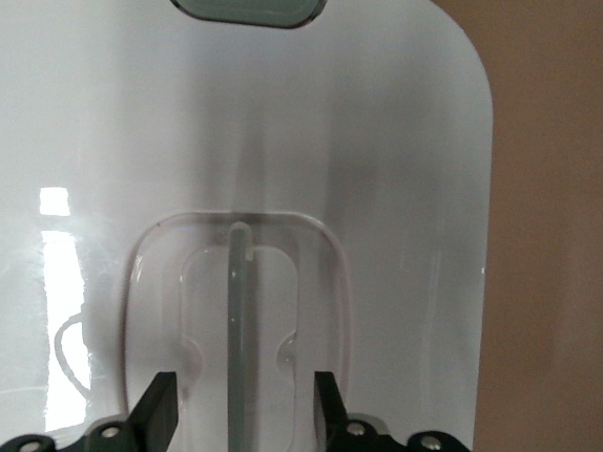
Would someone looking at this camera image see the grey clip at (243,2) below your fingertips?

No.

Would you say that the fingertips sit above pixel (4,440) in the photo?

Yes.

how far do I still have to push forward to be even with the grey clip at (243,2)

26 mm.

